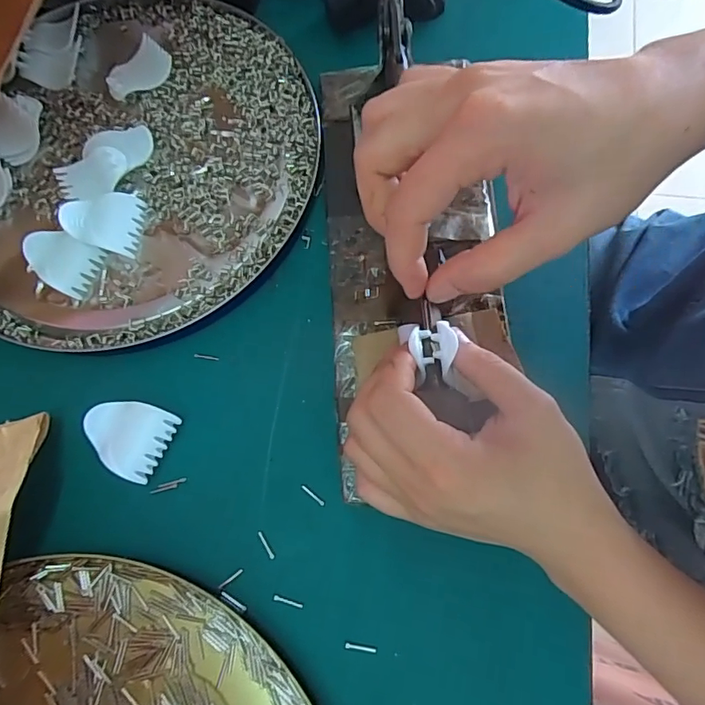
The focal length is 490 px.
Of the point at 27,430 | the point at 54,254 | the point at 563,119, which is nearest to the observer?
the point at 563,119

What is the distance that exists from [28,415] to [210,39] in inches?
10.97

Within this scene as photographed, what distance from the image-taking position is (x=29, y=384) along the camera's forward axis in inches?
11.44

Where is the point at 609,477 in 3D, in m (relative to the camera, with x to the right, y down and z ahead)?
(0.183, 0.089, 0.350)

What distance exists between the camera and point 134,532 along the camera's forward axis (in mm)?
270

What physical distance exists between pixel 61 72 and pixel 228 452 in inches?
11.76

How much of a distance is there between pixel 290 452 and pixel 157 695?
5.41 inches

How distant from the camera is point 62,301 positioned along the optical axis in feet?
0.999

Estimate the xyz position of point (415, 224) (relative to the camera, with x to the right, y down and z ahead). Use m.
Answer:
(0.024, -0.048, 0.185)

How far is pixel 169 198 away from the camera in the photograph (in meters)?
0.317

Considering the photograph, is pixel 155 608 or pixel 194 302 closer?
pixel 155 608

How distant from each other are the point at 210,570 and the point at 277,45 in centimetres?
33.8

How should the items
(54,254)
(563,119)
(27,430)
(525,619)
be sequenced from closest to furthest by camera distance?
1. (563,119)
2. (525,619)
3. (27,430)
4. (54,254)

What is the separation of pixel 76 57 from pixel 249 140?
15.4cm

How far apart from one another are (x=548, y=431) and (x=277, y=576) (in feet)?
0.520

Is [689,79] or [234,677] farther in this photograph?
[234,677]

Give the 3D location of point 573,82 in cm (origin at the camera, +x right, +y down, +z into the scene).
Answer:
(7.6, -9.3, 17.0)

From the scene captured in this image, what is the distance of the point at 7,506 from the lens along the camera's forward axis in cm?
24.3

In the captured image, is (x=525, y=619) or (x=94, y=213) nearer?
(x=525, y=619)

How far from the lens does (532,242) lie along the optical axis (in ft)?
0.606

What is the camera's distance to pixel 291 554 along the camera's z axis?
0.264m

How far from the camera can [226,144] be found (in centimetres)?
32.6

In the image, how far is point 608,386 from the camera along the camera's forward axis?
360mm
